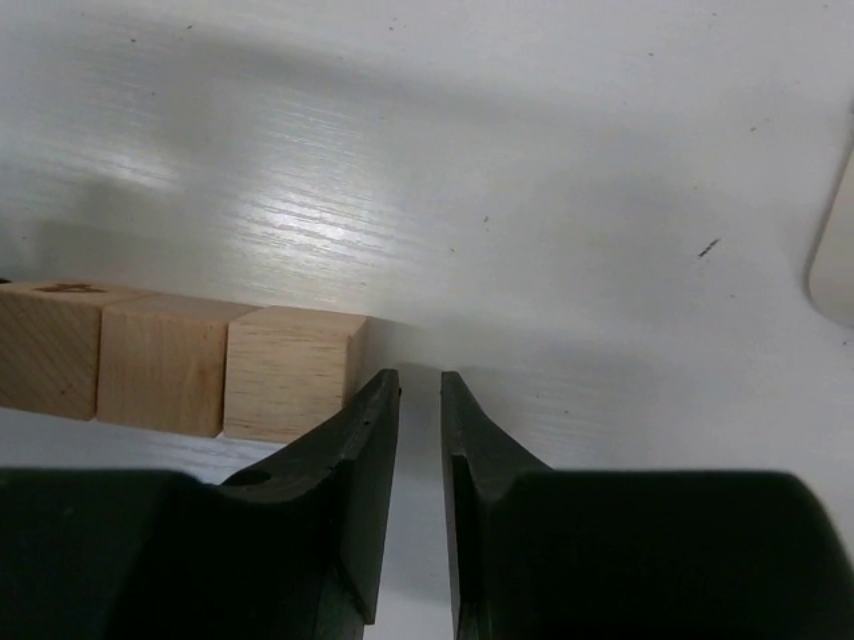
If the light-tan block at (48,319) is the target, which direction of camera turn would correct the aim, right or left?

left

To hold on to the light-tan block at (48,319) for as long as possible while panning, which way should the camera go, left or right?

left

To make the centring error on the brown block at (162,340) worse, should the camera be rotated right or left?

right

